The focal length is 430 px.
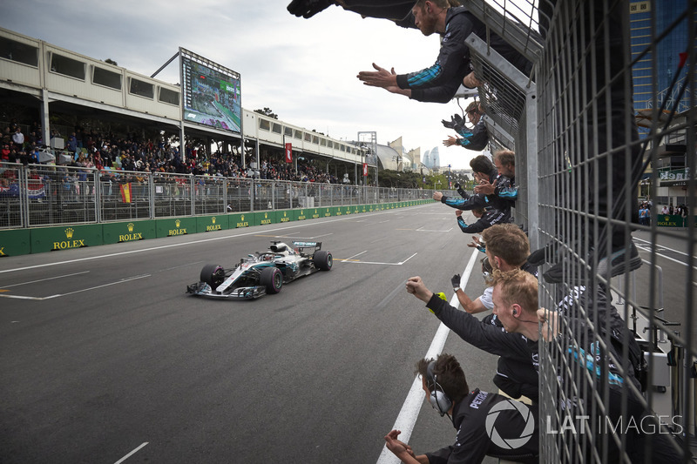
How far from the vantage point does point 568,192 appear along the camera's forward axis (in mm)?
1536

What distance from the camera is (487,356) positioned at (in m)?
4.77

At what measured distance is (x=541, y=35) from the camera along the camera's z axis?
6.56 feet

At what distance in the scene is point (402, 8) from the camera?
3.12 metres

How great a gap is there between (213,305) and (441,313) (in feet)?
16.7

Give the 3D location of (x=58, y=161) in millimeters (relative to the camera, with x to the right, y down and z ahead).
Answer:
(-12685, -3090, 18984)

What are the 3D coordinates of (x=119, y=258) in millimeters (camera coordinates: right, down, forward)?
(-6136, 725, 11633)

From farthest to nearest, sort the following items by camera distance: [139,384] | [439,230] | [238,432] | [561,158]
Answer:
[439,230] > [139,384] > [238,432] > [561,158]

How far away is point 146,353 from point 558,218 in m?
4.55

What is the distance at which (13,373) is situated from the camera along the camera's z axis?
13.9 feet

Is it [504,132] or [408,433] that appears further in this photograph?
[504,132]

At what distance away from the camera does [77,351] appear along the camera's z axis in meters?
4.85

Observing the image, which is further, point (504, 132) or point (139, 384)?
point (504, 132)

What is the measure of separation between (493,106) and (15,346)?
19.6 feet

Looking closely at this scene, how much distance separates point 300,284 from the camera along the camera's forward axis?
8586 mm

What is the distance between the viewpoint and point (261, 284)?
24.9 feet

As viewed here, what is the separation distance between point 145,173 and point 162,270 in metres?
7.74

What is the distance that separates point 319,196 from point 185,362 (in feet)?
89.2

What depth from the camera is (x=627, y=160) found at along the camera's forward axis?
2.82 ft

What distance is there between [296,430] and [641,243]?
266 cm

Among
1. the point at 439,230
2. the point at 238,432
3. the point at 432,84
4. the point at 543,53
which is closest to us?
the point at 543,53

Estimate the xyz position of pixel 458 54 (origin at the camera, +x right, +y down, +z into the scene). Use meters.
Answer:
(0.68, -1.09, 2.67)

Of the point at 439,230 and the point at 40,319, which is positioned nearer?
the point at 40,319
